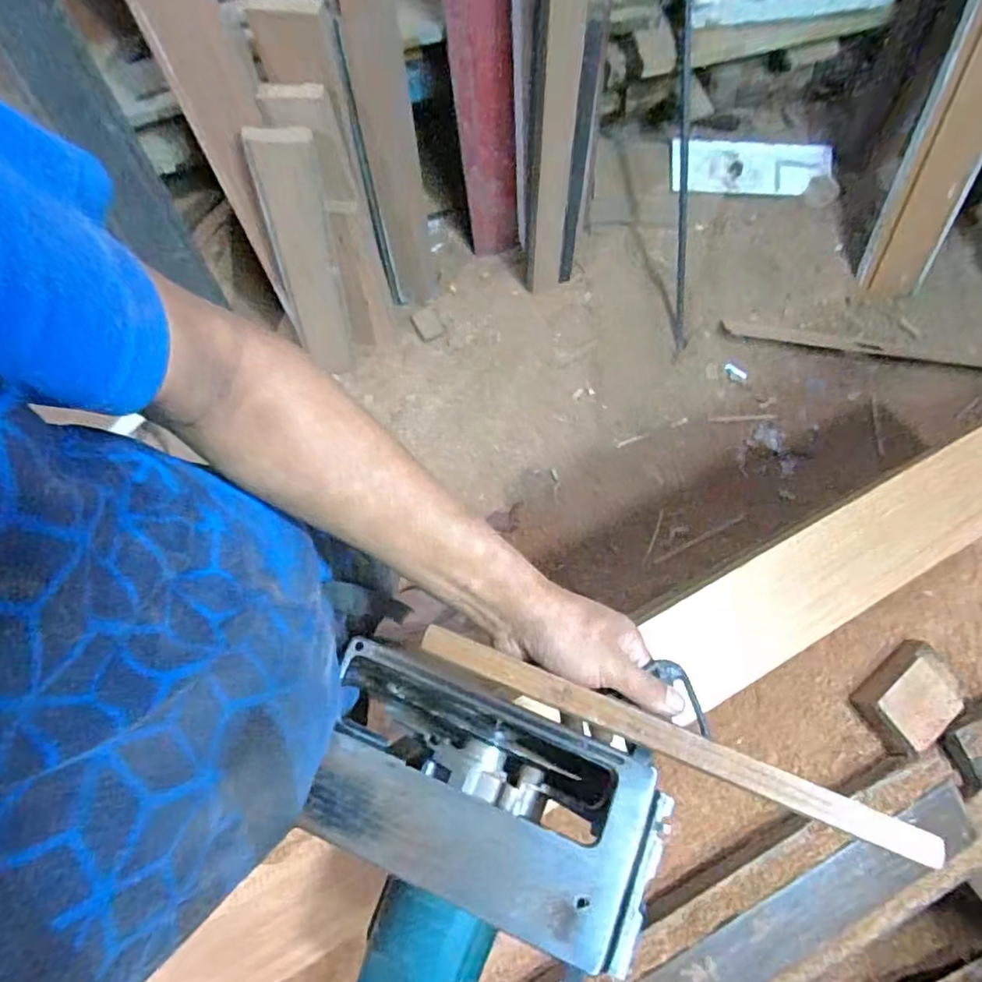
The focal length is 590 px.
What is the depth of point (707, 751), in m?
0.355
